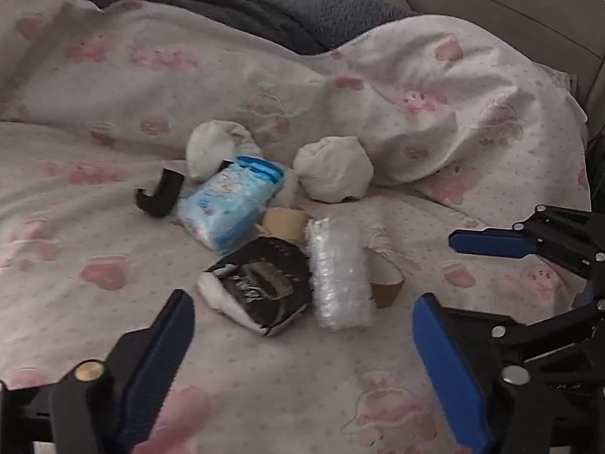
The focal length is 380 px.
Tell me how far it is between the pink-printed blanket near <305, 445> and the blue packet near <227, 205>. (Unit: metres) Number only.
0.160
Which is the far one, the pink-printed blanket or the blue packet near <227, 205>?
blue packet
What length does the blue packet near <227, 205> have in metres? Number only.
0.076
